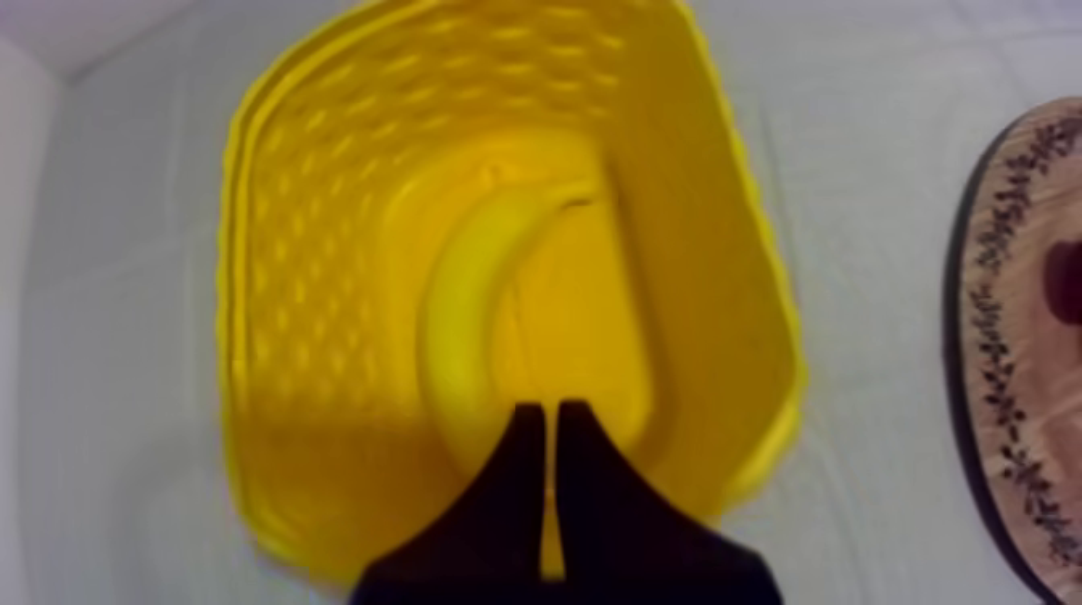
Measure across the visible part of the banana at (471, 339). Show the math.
Real size: about 12.8 cm
Opposite edges: (437, 426), (533, 187)
Apparent size = sqrt((533 - 437)^2 + (426 - 187)^2) = 258 px
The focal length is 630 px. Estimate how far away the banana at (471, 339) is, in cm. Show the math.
Depth = focal length * real size / apparent size = 630 * 12.8 / 258 = 31.3 cm
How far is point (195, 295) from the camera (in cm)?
35.2
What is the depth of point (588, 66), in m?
0.268
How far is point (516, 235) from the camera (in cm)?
30.9
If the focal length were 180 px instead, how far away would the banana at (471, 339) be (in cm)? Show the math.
Depth = focal length * real size / apparent size = 180 * 12.8 / 258 = 8.9 cm
